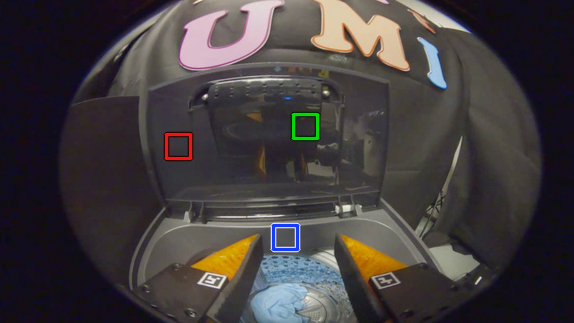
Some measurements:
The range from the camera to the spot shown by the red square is 19.0 centimeters.
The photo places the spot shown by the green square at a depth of 18.9 centimeters.
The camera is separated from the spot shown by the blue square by 20.7 centimeters.
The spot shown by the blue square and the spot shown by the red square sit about 20.6 centimeters from each other.
